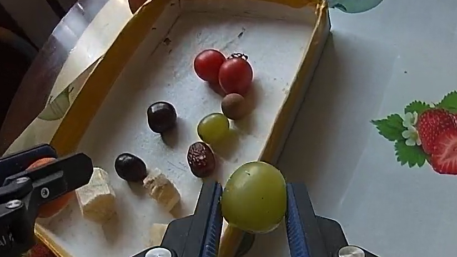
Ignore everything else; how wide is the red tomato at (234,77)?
29 millimeters.
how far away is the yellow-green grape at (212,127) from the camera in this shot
270 millimeters.
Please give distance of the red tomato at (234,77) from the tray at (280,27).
86 millimeters.
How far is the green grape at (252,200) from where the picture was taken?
111 millimeters.
